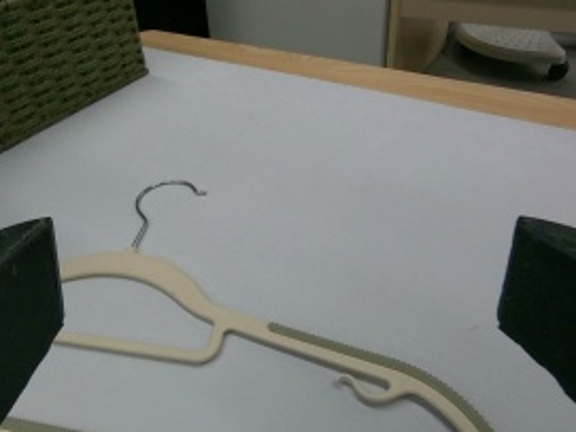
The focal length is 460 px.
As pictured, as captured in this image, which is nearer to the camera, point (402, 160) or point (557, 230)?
point (557, 230)

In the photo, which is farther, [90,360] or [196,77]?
[196,77]

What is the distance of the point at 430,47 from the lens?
1.79m

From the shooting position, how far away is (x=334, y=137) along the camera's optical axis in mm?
394

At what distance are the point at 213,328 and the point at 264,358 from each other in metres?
0.03

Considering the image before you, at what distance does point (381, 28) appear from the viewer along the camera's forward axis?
1.46 m

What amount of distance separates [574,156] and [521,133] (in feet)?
0.14

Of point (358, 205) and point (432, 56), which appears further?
point (432, 56)

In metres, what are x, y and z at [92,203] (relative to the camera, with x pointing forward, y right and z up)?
(0.342, -0.151, 0.010)

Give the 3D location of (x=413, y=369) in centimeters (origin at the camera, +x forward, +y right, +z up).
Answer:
(22.9, 5.9, -7.3)

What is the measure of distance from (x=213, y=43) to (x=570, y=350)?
62.1 centimetres

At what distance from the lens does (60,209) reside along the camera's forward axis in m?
0.34

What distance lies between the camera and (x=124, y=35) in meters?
0.47

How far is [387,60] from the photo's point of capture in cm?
151.9

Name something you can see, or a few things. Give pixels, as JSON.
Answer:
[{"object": "hanger", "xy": [213, 322]}]

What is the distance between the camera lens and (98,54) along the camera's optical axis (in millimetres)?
451

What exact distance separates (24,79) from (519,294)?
44.2 centimetres

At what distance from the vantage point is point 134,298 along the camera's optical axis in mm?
269
